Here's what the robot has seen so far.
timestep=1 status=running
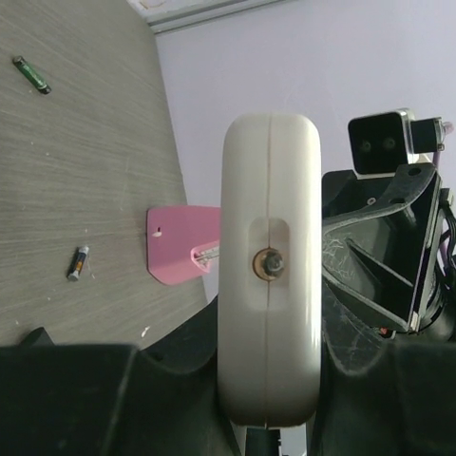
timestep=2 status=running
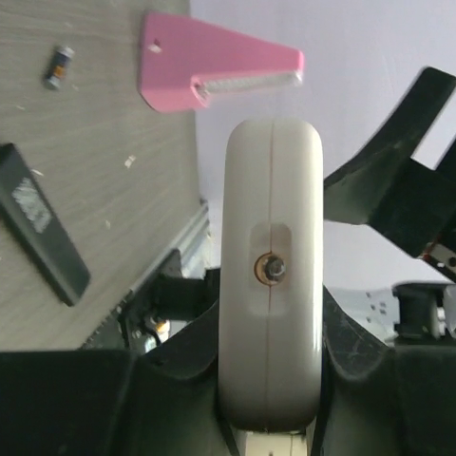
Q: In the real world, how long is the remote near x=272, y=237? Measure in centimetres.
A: 5.5 centimetres
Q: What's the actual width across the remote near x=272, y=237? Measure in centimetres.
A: 1.8 centimetres
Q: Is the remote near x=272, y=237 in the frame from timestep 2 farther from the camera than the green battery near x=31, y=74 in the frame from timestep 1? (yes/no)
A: no
